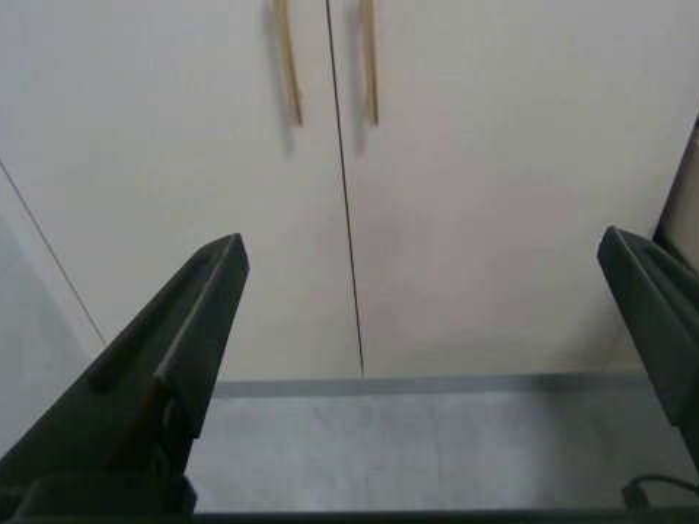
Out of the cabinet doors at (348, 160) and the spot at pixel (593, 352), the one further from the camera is the spot at pixel (593, 352).
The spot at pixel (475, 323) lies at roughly 28.5in from the camera.
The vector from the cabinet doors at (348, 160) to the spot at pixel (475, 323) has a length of 13.0in.
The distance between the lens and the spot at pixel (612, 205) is 23.0in.
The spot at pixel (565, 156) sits 21.5in from the camera.
